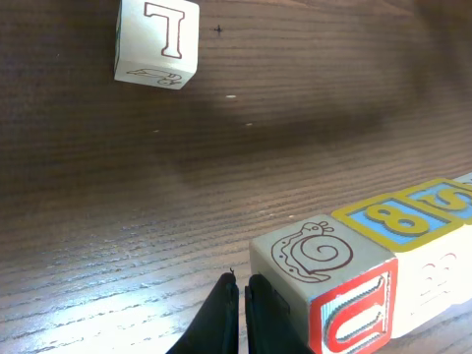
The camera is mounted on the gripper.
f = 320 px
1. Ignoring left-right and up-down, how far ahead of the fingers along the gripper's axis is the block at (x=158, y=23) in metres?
It's 0.068 m.
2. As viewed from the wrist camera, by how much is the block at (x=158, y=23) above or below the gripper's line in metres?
Shift 0.072 m up to line up.
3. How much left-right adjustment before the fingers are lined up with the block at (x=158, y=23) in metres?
Looks like 0.032 m to the left.
